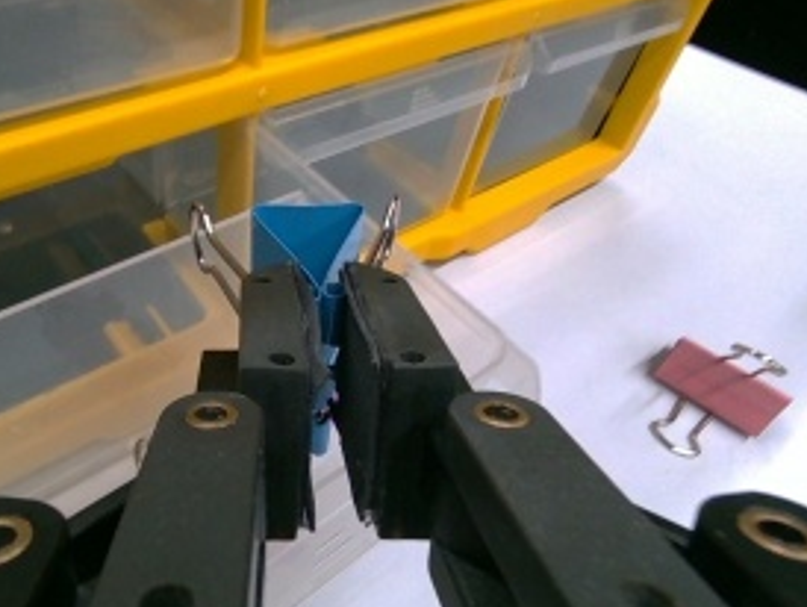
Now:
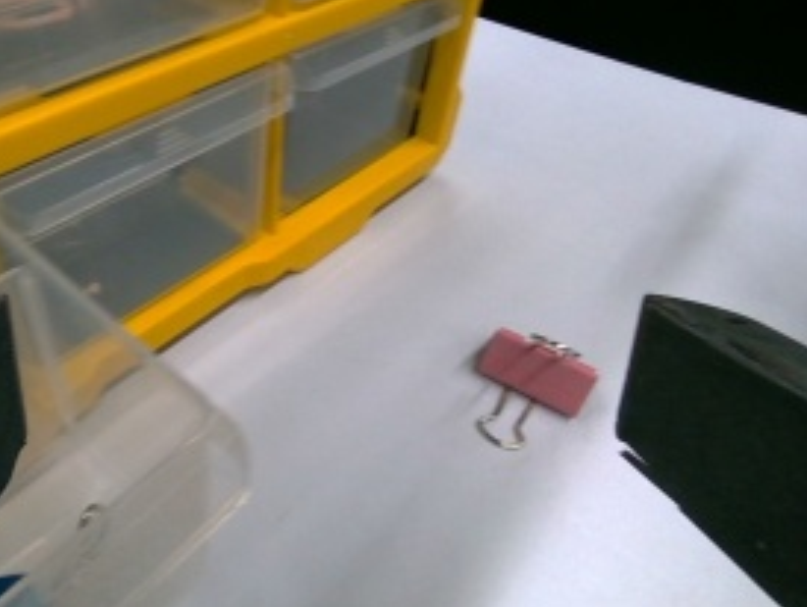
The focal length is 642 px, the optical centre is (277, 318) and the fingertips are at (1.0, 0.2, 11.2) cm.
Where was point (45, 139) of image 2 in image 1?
[321, 79]
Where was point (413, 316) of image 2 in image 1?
[586, 313]
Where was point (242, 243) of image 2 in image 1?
[429, 216]
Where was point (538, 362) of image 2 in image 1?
[726, 376]
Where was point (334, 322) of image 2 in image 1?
[506, 306]
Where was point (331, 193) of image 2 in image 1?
[511, 182]
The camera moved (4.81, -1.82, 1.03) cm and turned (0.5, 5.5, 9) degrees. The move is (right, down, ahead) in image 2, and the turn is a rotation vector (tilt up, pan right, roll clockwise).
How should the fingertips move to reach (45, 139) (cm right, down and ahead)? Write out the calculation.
In image 1: (321, 79)
Lens distortion: small
Without the rotation = (321, 79) rotated by (-0.5, -5.5, -9) degrees = (222, 86)
Disparity in x = 222 − 45 = 177 px
Pixels from centre = 222 − 277 = -55 px
Depth = (focal length × move right − pixels from centre × move ahead) ÷ disparity = (642 × 4.81 − (-55) × 1.03) ÷ 177 = (3088.02 − (-56.65)) ÷ 177 = 3144.67 ÷ 177 = 17.8 cm
Right of the camera = (x − centre x) × depth ÷ focal length = (45 − 277) × 17.8 ÷ 642 = -6.4 cm
Down from the camera = (y − centre y) × depth ÷ focal length = (139 − 318) × 17.8 ÷ 642 = -5.0 cm
From the fingertips = (right, down, depth) − fingertips = (-6.4, -5.0, 17.8) − (1.0, 0.2, 11.2) = (-7.4, -5.2, 6.6) cm
Between the fingers? no
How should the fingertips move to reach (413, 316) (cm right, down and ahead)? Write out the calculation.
In image 1: (586, 313)
Lens distortion: small
Without the rotation = (586, 313) rotated by (-0.5, -5.5, -9) degrees = (509, 277)
Disparity in x = 509 − 413 = 96 px
Pixels from centre = 509 − 277 = 232 px
Depth = (focal length × move right − pixels from centre × move ahead) ÷ disparity = (642 × 4.81 − 232 × 1.03) ÷ 96 = (3088.02 − 238.96) ÷ 96 = 2849.06 ÷ 96 = 29.7 cm
Right of the camera = (x − centre x) × depth ÷ focal length = (413 − 277) × 29.7 ÷ 642 = 6.3 cm
Down from the camera = (y − centre y) × depth ÷ focal length = (316 − 318) × 29.7 ÷ 642 = -0.1 cm
From the fingertips = (right, down, depth) − fingertips = (6.3, -0.1, 29.7) − (1.0, 0.2, 11.2) = (5.3, -0.3, 18.5) cm
Between the fingers? no
